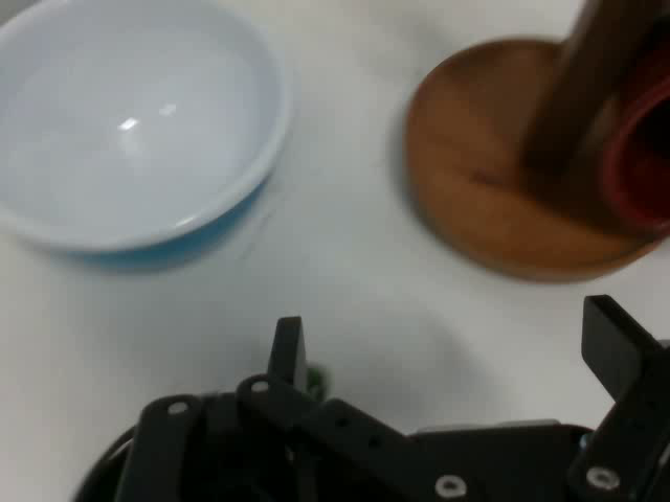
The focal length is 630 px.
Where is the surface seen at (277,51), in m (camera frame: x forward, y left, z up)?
(0.322, 0.029, 0.101)

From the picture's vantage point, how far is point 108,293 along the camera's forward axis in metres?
0.297

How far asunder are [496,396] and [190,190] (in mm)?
178

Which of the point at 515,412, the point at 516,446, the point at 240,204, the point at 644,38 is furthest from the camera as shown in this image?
the point at 240,204

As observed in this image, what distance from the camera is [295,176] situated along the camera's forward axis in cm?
33.4

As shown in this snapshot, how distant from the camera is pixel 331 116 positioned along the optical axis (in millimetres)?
354

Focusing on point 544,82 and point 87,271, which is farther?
point 544,82

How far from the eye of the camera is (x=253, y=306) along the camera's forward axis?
0.976 ft

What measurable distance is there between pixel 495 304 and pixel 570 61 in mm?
114

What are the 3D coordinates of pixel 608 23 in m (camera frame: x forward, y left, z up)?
(0.239, -0.102, 0.085)

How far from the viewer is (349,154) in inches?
13.48

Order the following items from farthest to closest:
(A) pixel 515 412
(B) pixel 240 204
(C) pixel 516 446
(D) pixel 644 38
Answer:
(B) pixel 240 204
(A) pixel 515 412
(D) pixel 644 38
(C) pixel 516 446

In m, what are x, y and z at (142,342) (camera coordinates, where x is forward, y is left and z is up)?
(0.287, 0.087, -0.042)

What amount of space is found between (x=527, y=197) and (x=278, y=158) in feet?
0.428

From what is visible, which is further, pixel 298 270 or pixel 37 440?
pixel 298 270

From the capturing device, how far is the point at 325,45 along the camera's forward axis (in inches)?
14.93

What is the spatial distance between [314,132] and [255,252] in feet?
0.265

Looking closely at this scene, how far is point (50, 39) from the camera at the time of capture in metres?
0.330

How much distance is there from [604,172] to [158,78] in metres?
0.233

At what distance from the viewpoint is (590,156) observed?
32.8 centimetres

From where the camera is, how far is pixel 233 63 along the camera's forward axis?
337 mm

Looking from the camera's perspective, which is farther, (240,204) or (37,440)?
(240,204)

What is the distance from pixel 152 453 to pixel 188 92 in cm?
27.1
